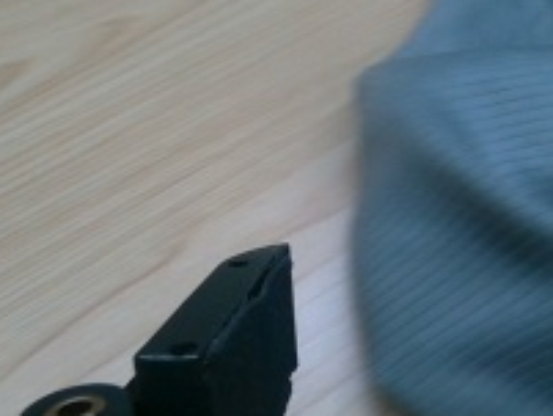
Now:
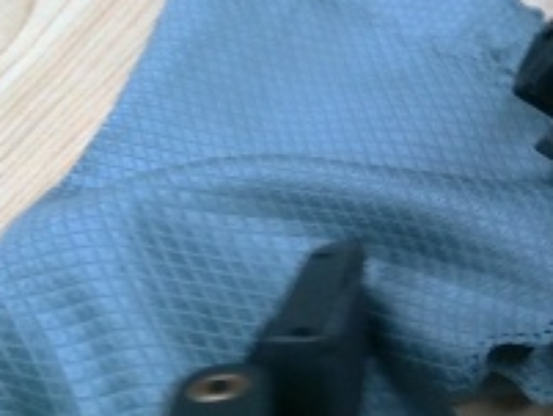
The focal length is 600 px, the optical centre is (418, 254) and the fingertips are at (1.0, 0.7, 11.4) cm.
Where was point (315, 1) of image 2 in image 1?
[552, 12]
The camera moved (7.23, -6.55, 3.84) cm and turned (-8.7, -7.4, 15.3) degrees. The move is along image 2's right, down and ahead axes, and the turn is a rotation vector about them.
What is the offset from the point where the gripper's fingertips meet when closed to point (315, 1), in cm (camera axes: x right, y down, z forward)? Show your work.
Same point in image 1: (552, 12)
Lens distortion: small
Corrected for the turn = (552, 12) rotated by (8.7, 7.4, -15.3) degrees = (559, -153)
Shift in x = 559 - 315 = 244 px
Pixels from centre = 559 - 418 = 141 px
Depth = (focal length * move right - pixels from centre * move ahead) / shift = (600 * 7.23 - 141 * 3.84) / 244 = (4338 - 541.44) / 244 = 3796.56 / 244 = 15.6 cm
Right of the camera = (x - centre x) * depth / focal length = (315 - 418) * 15.6 / 600 = -2.7 cm
Down from the camera = (y - centre y) * depth / focal length = (1 - 254) * 15.6 / 600 = -6.6 cm
From the fingertips = (right, down, depth) - fingertips = (-2.7, -6.6, 15.6) - (1.0, 0.7, 11.4) = (-3.7, -7.3, 4.2) cm
Between the fingers? no
